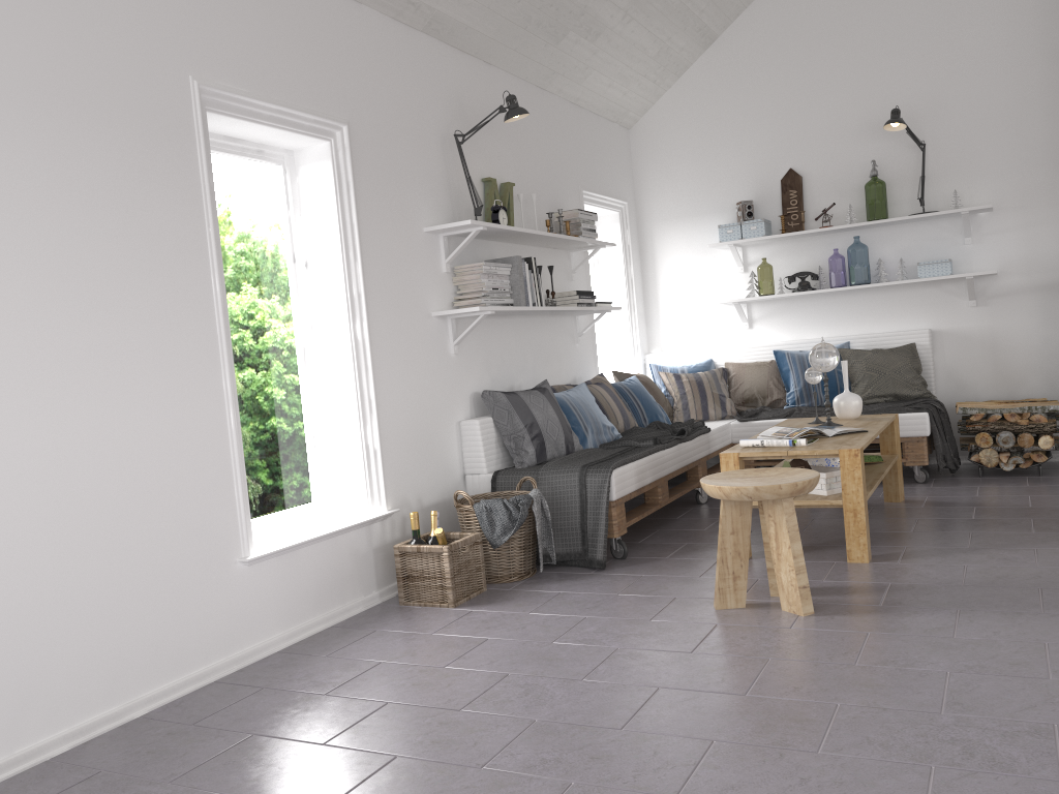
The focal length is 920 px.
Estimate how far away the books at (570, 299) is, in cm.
562.5
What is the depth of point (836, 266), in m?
6.217
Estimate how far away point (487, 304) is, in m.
4.726
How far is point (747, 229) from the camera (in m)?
6.529
